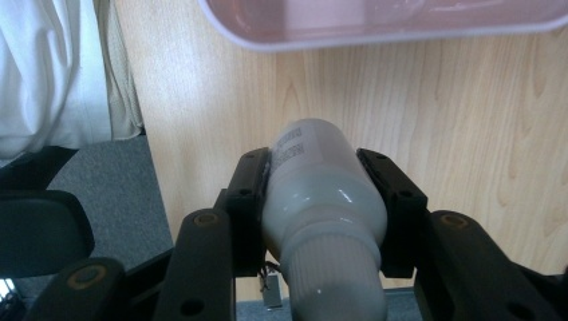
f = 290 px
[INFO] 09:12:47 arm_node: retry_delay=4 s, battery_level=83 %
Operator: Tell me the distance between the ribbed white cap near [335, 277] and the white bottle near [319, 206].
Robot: 1.8 cm.
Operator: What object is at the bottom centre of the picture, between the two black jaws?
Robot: It is a bottle with a ribbed cap.
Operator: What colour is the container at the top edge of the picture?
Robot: The container is pale pink.
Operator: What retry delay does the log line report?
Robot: The log line reports a retry delay of 4 s.
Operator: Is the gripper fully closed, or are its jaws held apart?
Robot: The gripper's jaws are held apart, with an object between them.
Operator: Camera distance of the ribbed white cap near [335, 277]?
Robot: 5.7 cm.
